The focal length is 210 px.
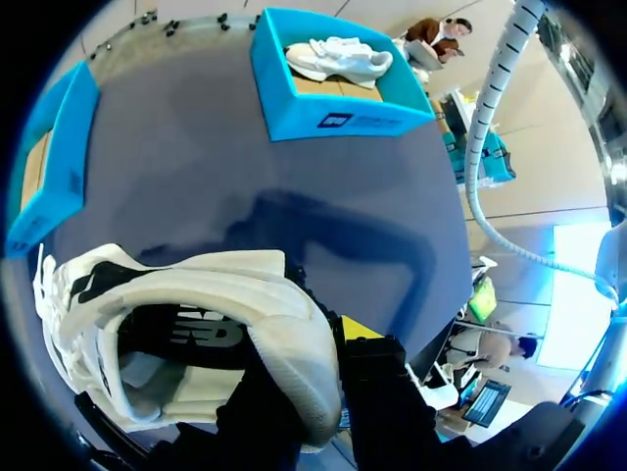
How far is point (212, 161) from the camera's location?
0.978 ft

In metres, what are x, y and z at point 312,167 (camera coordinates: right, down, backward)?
(-0.031, -0.146, -0.387)

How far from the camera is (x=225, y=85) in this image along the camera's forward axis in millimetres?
297

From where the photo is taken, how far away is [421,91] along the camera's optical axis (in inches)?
15.06

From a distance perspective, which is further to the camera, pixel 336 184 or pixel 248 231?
pixel 336 184

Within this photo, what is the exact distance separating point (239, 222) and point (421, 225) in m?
0.466

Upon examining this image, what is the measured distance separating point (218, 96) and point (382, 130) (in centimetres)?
38.2

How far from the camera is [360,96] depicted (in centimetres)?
45.0

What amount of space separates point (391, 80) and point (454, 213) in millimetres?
494

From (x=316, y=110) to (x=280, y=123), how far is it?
0.063 m

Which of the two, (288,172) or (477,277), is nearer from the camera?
(288,172)

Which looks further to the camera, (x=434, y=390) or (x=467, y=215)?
(x=467, y=215)

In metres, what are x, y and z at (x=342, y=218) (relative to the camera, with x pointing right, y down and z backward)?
(0.030, -0.047, -0.416)

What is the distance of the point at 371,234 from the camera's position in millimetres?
451

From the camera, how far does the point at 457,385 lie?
1.275 metres

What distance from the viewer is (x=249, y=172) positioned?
33.1 centimetres

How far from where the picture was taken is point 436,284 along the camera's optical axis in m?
0.573
